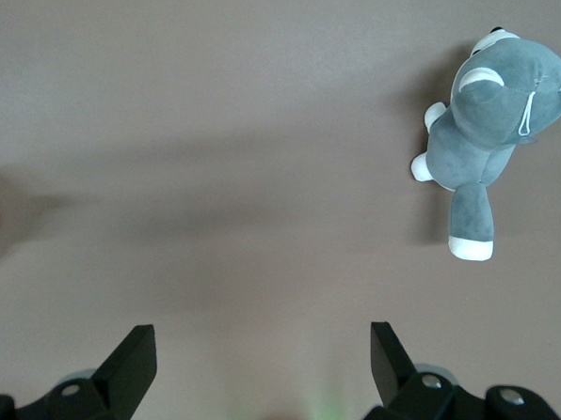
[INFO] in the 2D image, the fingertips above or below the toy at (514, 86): below
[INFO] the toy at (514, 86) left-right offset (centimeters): right by 23.8
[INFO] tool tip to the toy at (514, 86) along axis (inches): 8.3
